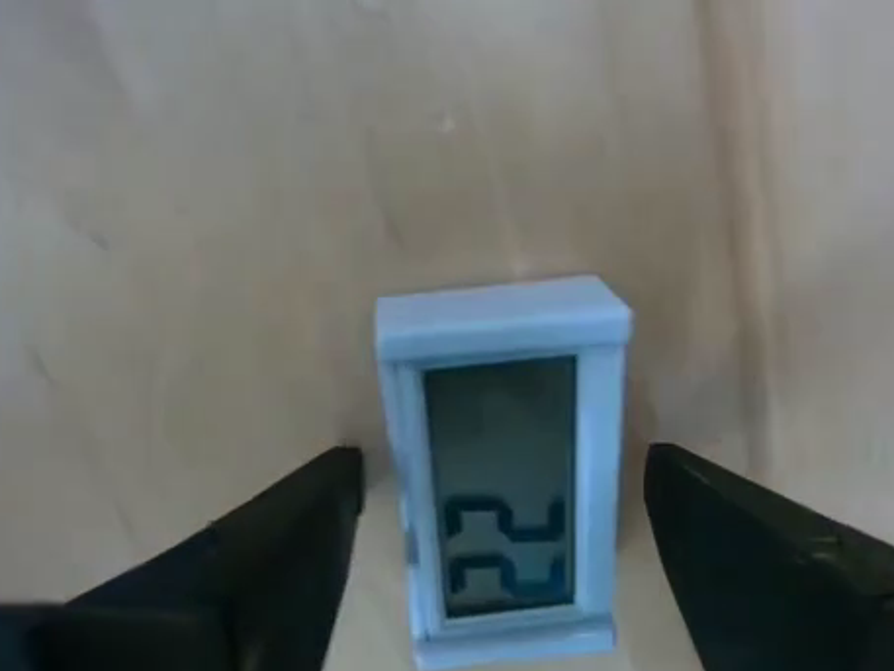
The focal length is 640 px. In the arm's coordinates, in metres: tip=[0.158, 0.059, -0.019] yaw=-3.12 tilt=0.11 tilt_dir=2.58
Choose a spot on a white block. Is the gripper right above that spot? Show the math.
White block: at (499, 470)
Spot straight below the gripper: (504, 468)
Gap right in the picture ≈ -0.002 m
Gap up in the picture ≈ 0.005 m
Picture right, in the arm's axes = (cos(yaw), sin(yaw)) = (cos(-3.12), sin(-3.12)) = (-1.000, -0.022)
Picture up, in the arm's axes = (-sin(yaw), cos(yaw)) = (0.022, -1.000)
Move = gap right · picture right + gap up · picture up = -0.002 · (-1.000, -0.022) + 0.005 · (0.022, -1.000) = (0.002, -0.005) m
Target = tip + move = (0.158, 0.059) + (0.002, -0.005) = (0.160, 0.054) m
Length of the move = √(0.002² + (-0.005)²) = 0.005 m
Lined up (within 0.02 m)? 0.005 < 0.02, so yes
